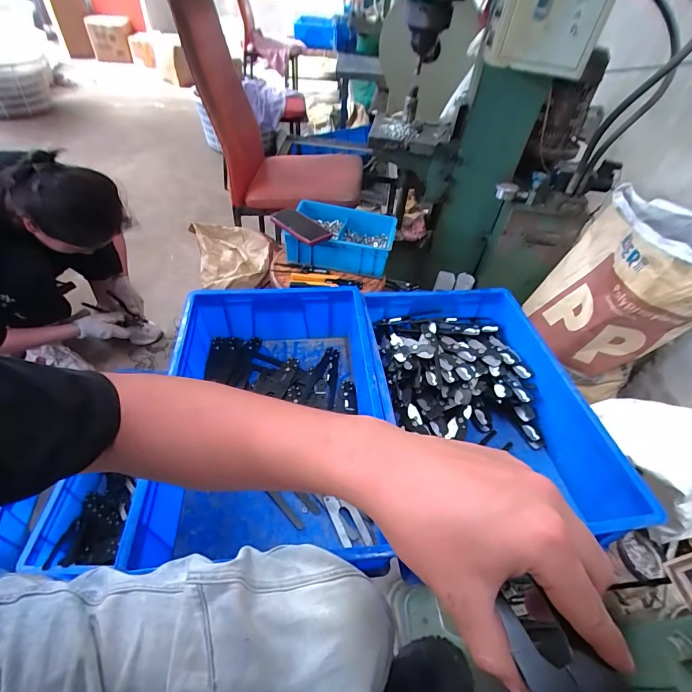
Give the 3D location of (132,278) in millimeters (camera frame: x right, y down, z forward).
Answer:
(-912, -288, 1618)

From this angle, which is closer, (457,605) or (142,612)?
(457,605)

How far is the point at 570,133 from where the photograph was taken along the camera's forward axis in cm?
114.4

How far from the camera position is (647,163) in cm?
135.3

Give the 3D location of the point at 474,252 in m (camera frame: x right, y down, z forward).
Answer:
(0.448, -0.327, 1.318)

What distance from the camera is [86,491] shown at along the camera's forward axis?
0.950m

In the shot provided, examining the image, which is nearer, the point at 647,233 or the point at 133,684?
the point at 133,684

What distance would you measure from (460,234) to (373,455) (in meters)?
1.227

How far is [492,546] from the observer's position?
0.566ft

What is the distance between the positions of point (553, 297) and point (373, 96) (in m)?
1.928

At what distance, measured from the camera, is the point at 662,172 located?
1.316 m

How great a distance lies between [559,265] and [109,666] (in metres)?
1.329

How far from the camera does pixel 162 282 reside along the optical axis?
165.3cm

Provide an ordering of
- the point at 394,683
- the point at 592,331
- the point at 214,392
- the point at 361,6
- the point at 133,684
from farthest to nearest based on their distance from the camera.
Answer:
the point at 361,6
the point at 592,331
the point at 394,683
the point at 133,684
the point at 214,392

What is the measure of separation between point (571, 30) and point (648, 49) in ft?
3.303

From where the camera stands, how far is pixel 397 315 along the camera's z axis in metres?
0.833

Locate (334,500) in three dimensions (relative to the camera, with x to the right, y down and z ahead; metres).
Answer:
(-0.018, 0.252, 0.617)

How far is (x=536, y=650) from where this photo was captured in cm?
19.2

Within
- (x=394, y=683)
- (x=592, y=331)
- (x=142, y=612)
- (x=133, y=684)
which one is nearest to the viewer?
(x=133, y=684)

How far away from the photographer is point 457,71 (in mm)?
1088

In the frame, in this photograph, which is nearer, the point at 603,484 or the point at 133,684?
the point at 133,684

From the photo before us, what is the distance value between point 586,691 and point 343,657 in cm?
25.9

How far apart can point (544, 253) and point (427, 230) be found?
394mm
